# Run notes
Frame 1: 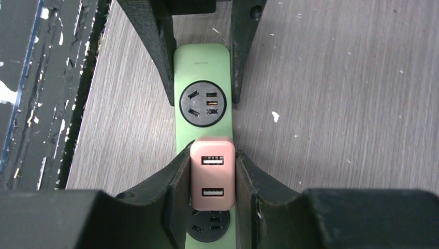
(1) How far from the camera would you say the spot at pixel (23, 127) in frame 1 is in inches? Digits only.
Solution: 9.0
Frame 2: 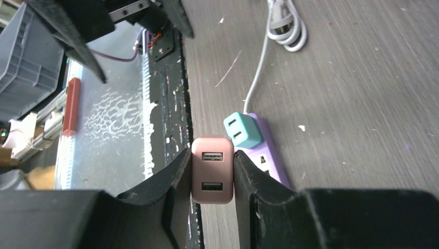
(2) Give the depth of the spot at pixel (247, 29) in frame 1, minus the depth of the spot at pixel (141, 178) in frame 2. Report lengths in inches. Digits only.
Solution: -12.8
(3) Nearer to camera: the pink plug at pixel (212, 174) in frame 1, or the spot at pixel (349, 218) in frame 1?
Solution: spot at pixel (349, 218) in frame 1
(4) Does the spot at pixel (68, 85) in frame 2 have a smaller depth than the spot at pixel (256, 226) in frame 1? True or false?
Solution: false
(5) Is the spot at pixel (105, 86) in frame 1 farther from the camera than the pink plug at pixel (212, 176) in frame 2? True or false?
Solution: true
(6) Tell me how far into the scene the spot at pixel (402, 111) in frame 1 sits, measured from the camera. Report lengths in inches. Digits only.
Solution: 8.4
